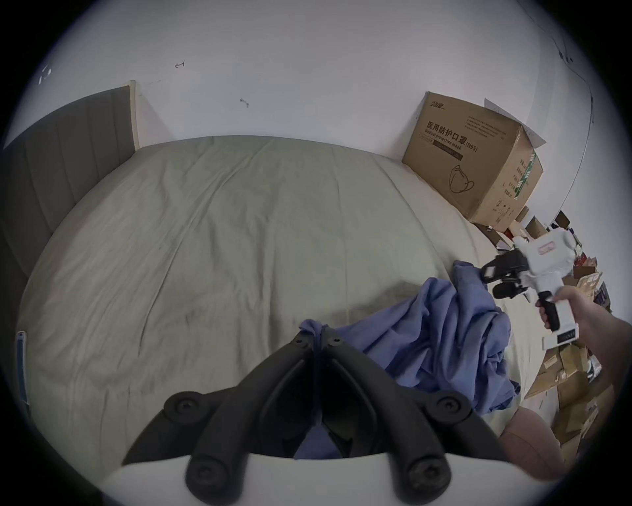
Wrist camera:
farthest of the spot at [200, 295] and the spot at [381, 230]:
spot at [381, 230]
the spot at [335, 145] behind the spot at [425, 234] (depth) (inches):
17.8
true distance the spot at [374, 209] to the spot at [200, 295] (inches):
15.4
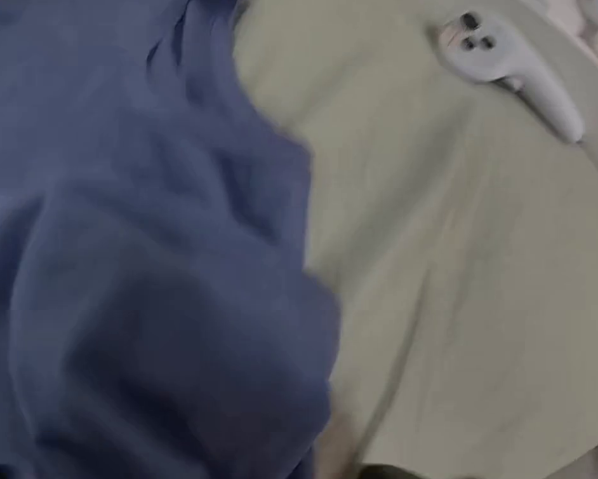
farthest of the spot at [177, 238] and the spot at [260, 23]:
spot at [260, 23]
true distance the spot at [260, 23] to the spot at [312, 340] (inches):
8.4
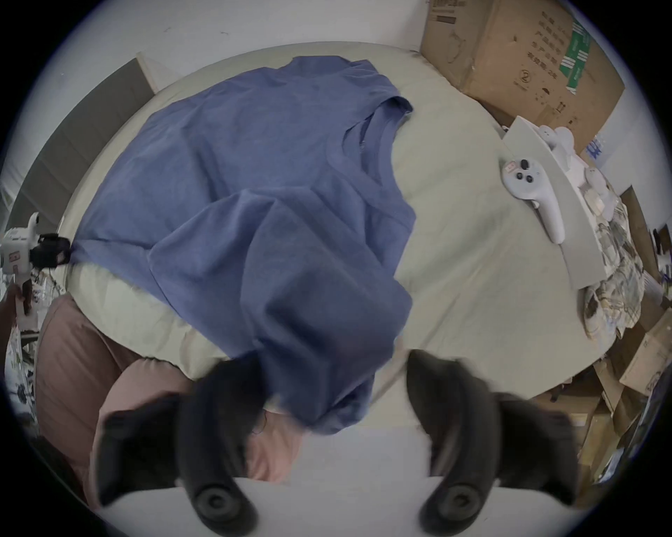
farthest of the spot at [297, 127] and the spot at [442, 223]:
spot at [297, 127]
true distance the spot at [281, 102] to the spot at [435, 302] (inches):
15.7
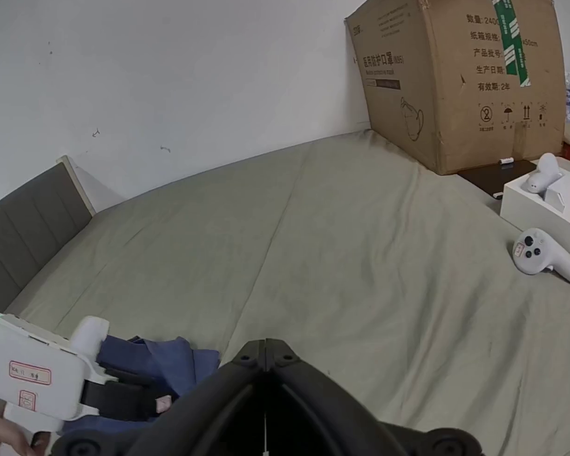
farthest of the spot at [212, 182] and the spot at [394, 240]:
spot at [212, 182]
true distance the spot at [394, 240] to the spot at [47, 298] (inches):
36.1
